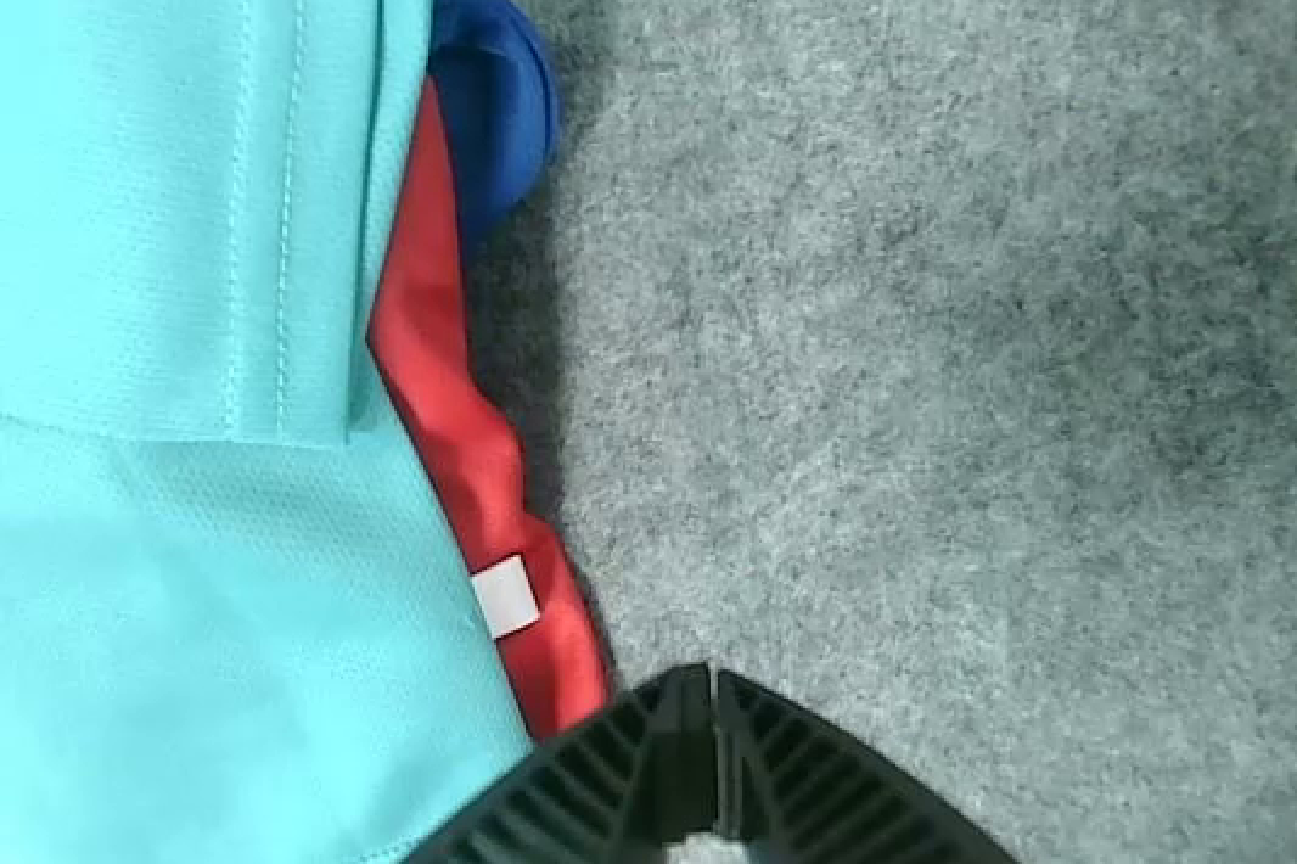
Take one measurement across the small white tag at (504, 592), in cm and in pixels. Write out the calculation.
Actual size ≈ 1.3 cm
Edge pixels: (495, 566), (517, 631)
Size in the image = √((517 − 495)² + (631 − 566)²) = 69 px
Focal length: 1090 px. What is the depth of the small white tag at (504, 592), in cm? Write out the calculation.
Distance = focal length × actual size ÷ size in the image = 1090 × 1.3 ÷ 69 = 20.5 cm
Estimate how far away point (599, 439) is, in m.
0.219
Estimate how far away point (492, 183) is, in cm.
19.9
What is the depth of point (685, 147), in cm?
21.1
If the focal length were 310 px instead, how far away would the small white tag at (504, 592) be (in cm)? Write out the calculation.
Distance = focal length × actual size ÷ size in the image = 310 × 1.3 ÷ 69 = 5.8 cm
